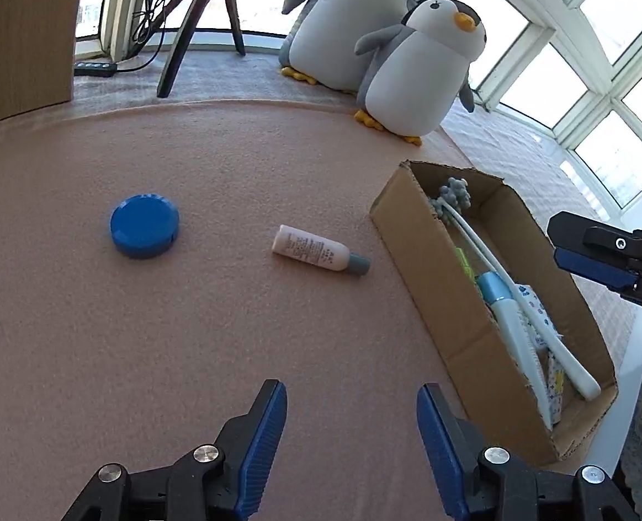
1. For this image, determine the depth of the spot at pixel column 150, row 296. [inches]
~8 in
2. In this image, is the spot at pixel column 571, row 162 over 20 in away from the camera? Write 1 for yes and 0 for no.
1
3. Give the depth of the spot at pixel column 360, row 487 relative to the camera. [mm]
~164 mm
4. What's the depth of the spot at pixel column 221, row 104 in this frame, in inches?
~14 in
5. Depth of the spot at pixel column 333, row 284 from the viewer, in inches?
~10 in
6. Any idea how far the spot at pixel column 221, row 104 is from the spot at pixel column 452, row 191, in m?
~0.26 m
